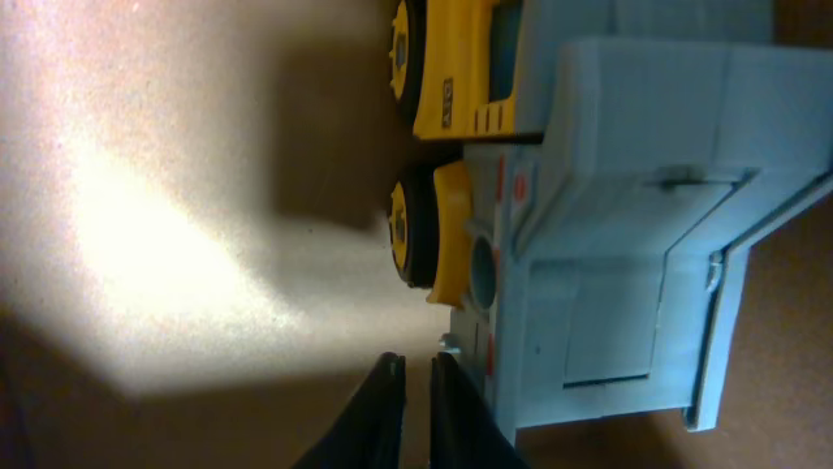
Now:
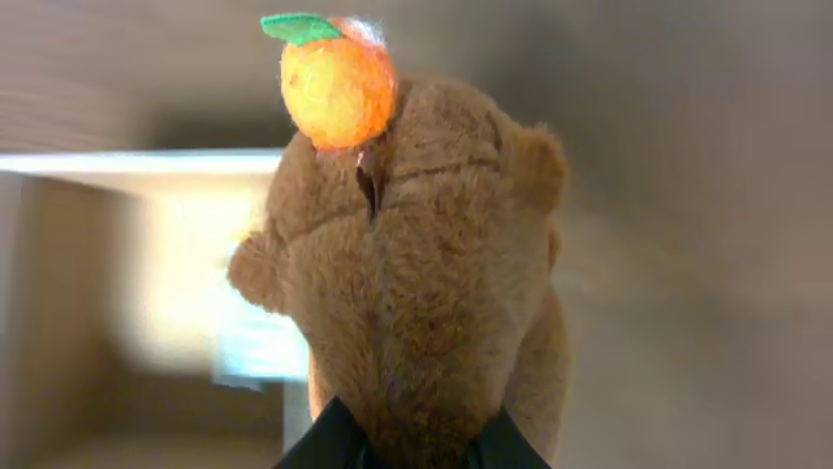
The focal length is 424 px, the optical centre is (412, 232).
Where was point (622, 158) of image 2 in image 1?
out of view
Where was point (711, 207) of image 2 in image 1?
out of view
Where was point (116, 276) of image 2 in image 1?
out of view
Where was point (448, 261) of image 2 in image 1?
moved
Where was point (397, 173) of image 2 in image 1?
moved
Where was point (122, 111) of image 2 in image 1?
out of view
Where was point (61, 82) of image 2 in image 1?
out of view
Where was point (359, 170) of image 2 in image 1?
moved
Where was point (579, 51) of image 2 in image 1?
out of view
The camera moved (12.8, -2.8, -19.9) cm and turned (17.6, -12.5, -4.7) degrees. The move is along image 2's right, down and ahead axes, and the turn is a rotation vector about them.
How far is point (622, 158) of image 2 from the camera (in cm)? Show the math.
In image 1: out of view, so can't triangulate
Depth ≈ 32.1 cm
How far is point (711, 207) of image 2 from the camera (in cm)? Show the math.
In image 1: out of view, so can't triangulate
Depth ≈ 31.5 cm
